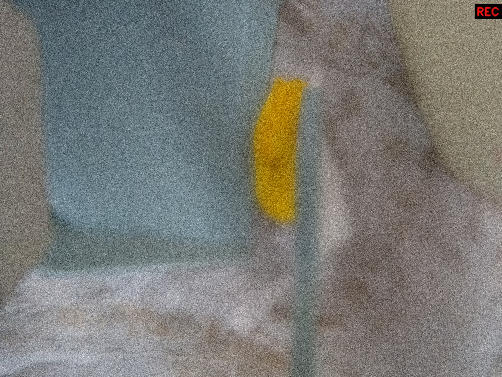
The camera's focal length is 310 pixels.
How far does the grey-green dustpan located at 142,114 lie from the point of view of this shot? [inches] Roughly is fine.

approximately 6 inches

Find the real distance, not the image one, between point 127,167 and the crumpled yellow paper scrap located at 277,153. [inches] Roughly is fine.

approximately 3 inches

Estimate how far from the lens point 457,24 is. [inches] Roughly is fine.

approximately 5 inches

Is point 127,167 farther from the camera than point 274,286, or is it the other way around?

point 274,286

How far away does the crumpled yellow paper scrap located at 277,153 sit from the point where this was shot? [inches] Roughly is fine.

approximately 7 inches

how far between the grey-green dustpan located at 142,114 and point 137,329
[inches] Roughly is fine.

approximately 4 inches

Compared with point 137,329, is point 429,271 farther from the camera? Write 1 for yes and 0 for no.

1

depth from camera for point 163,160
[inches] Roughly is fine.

approximately 7 inches

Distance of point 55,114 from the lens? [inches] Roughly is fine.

approximately 6 inches

